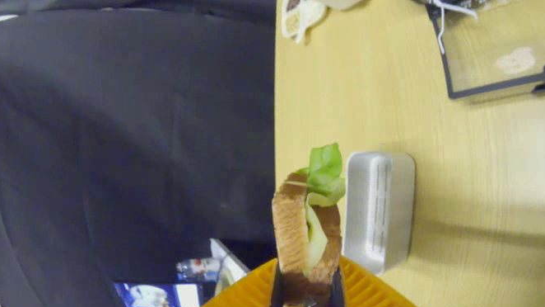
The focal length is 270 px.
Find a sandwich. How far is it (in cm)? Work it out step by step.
Location: (312, 252)
Opposite edges: (276, 241), (341, 241)
Apparent size = 341 - 276 = 65 px
Physical size ≈ 3.1 cm
Depth = focal length · physical size / apparent size = 270 · 3.1 / 65 = 12.9 cm
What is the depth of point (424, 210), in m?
0.291
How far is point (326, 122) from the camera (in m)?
0.432
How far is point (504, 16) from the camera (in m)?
0.174
